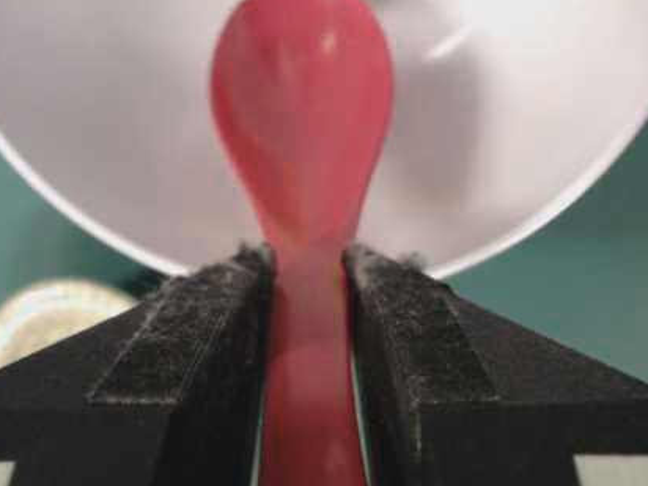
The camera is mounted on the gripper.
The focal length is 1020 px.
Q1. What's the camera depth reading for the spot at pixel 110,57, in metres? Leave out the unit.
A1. 0.220

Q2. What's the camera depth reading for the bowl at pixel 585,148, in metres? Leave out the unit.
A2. 0.177

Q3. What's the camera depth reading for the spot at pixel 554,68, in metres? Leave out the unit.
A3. 0.192

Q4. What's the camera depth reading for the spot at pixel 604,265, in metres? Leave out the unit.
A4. 0.245

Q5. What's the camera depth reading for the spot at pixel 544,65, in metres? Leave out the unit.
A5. 0.195

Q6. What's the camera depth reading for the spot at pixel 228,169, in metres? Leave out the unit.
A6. 0.219

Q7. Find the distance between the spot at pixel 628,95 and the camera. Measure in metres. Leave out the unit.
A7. 0.172

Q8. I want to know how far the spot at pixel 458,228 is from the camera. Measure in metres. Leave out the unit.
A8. 0.190

